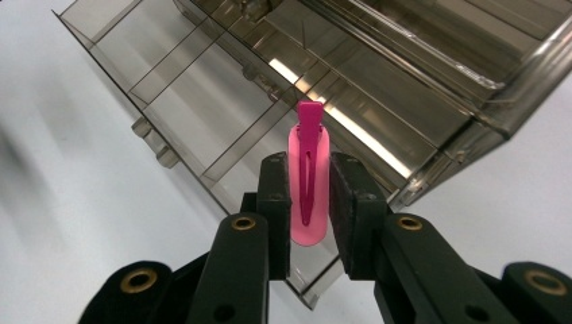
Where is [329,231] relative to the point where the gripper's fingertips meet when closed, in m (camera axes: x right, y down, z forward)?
(0.017, 0.035, 0.061)

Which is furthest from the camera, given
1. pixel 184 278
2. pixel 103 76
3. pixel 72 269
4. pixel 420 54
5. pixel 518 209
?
pixel 103 76

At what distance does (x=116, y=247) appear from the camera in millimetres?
188

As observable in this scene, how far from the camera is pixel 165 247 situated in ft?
0.604

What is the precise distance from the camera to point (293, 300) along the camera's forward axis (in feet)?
0.540

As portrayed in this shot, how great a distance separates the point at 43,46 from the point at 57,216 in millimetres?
159

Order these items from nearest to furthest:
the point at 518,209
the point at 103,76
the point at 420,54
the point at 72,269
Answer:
1. the point at 420,54
2. the point at 518,209
3. the point at 72,269
4. the point at 103,76

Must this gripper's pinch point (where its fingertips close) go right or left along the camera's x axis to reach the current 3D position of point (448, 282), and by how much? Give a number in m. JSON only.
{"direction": "right", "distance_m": 0.021}

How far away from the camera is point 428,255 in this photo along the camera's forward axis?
6.0 centimetres

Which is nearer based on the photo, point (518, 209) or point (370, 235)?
point (370, 235)

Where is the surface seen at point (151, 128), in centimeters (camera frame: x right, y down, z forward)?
(-7.1, -1.8, 15.6)

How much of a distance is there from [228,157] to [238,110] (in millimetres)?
36

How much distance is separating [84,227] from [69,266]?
2.5 centimetres

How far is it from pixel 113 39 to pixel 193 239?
18.6cm

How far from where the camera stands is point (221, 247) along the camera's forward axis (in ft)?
0.207

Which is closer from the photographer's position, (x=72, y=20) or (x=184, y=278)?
(x=184, y=278)

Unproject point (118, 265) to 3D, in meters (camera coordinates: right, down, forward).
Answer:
(-0.106, 0.066, 0.184)

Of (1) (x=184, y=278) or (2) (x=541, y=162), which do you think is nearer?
(1) (x=184, y=278)

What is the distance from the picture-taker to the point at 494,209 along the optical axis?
6.51 inches

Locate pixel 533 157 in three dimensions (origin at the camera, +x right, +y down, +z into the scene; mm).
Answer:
(147, -3, 172)

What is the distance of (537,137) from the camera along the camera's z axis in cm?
17.5

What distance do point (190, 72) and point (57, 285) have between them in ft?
0.556

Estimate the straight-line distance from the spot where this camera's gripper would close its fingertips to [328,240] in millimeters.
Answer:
74

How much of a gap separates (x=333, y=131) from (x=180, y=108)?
11.4 cm

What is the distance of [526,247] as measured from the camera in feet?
0.516

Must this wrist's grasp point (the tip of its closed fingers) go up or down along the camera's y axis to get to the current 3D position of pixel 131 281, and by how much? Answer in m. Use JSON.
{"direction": "down", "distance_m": 0.017}

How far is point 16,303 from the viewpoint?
184 mm
